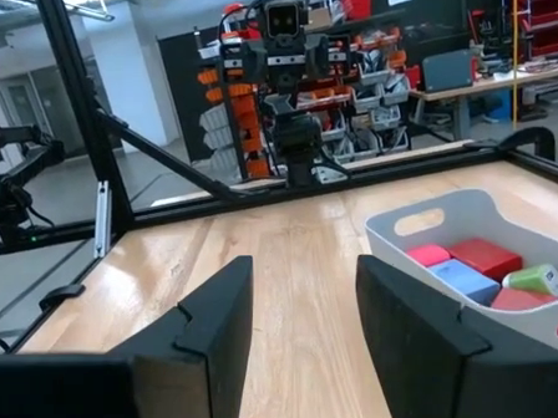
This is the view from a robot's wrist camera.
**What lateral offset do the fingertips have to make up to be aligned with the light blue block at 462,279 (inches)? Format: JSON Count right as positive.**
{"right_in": 7}

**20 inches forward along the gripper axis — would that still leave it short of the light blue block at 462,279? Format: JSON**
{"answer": false}

